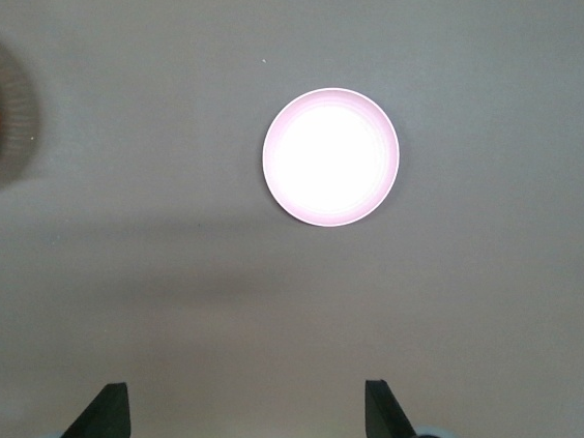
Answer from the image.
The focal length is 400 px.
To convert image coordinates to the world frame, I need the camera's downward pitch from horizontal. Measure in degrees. 81
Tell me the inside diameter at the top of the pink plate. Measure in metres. 0.178
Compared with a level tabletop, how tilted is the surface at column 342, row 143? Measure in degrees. 0
